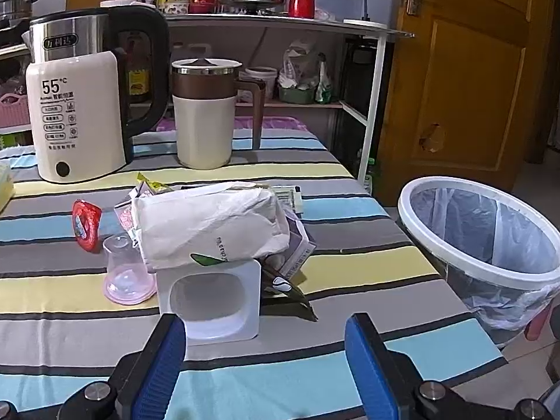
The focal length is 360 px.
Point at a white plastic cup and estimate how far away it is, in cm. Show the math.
Location: (214, 303)
Opposite edges: (159, 309), (260, 297)
Size in pixels = √((260 - 159)² + (309 - 297)²) = 102 px
Actual size ≈ 6.3 cm
Depth = focal length · actual size / size in pixels = 360 · 6.3 / 102 = 22.2 cm
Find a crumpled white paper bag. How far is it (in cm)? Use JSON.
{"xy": [208, 222], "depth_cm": 19.4}
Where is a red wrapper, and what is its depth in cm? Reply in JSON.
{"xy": [86, 219], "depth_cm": 28.6}
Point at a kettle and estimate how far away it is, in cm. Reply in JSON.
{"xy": [86, 99], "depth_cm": 37.4}
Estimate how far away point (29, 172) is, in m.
0.435
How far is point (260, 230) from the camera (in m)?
0.206
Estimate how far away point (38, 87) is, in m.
0.346
